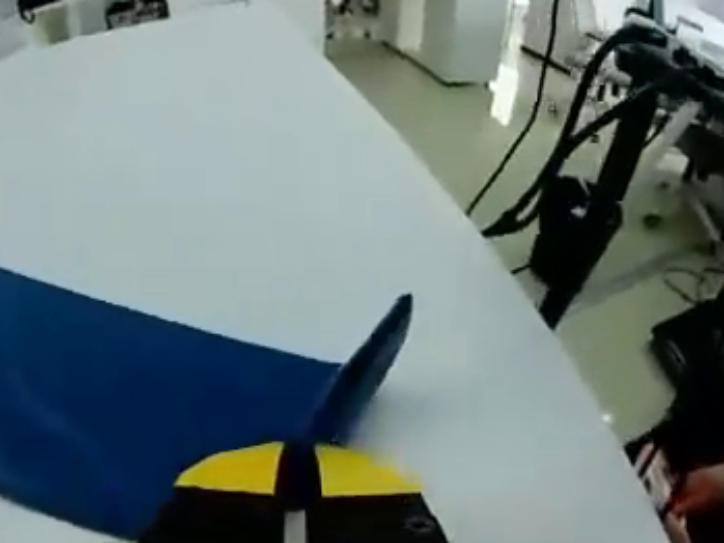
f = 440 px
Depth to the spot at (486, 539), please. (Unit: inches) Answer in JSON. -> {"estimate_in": 5.3}
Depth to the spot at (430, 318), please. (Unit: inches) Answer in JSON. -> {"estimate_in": 8.0}
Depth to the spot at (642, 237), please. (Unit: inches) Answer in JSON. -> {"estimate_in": 61.8}
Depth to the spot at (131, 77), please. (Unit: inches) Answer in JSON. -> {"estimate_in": 18.4}
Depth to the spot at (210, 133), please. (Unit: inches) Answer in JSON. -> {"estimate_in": 13.4}
